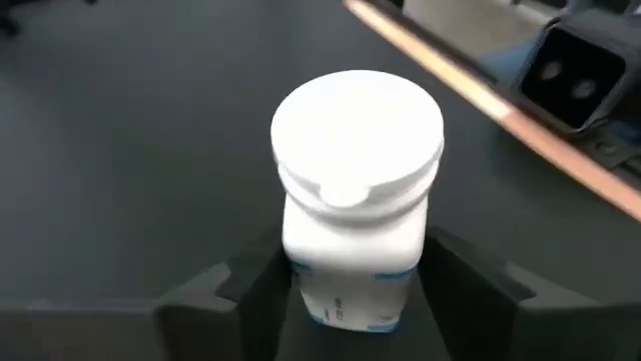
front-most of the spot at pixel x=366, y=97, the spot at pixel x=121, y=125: the spot at pixel x=366, y=97
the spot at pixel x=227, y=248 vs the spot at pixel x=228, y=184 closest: the spot at pixel x=227, y=248
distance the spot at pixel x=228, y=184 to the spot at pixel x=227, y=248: 3.9cm
